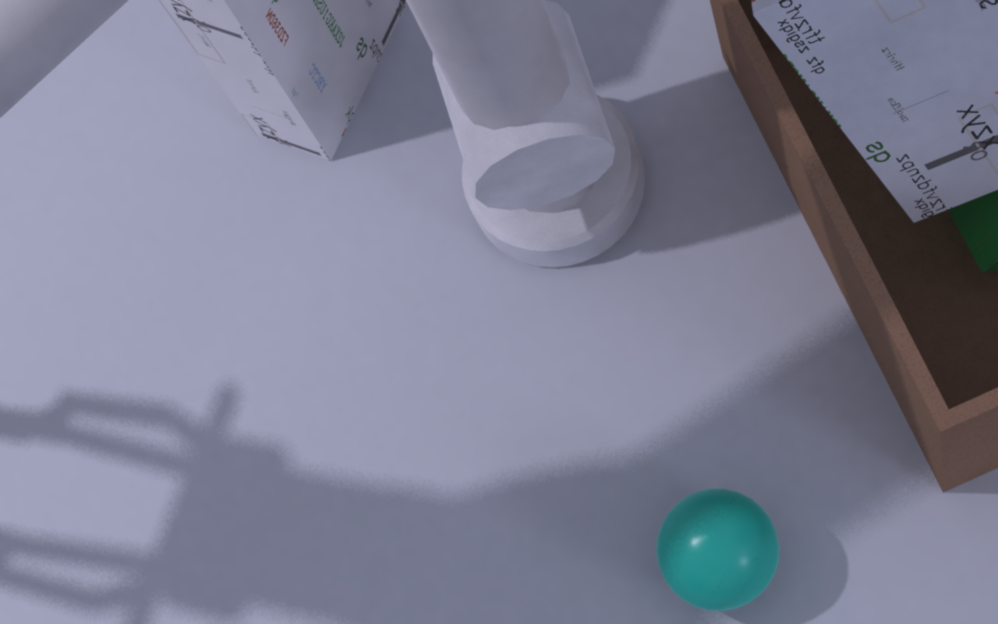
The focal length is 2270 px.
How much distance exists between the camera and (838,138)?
1.337m

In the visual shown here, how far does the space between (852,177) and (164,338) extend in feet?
1.396

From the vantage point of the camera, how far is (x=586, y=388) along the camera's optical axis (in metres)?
1.319

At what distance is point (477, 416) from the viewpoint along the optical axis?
1.326 m

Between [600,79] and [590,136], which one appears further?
[600,79]

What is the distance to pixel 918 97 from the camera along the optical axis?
1147mm

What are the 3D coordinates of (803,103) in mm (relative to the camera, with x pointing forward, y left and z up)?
(1349, -181, 124)

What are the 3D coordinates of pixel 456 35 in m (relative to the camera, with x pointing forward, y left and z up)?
(1.107, 0.021, 0.135)

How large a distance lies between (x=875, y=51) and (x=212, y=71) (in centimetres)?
41.1

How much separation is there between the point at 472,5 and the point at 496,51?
0.052 meters

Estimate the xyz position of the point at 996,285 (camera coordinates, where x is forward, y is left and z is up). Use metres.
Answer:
(1.289, -0.283, 0.015)

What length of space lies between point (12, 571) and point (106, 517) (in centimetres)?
6.4

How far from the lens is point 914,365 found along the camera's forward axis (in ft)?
3.811

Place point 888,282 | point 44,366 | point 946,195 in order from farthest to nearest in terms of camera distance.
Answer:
point 44,366, point 888,282, point 946,195

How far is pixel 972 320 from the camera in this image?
128.5cm

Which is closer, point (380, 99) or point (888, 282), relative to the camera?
point (888, 282)

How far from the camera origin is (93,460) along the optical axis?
53.72 inches

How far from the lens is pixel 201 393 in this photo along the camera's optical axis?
4.479 feet

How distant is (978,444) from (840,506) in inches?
3.96

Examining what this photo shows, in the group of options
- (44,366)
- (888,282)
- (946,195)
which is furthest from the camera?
(44,366)

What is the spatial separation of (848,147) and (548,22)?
249mm

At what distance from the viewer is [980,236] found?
124.2cm
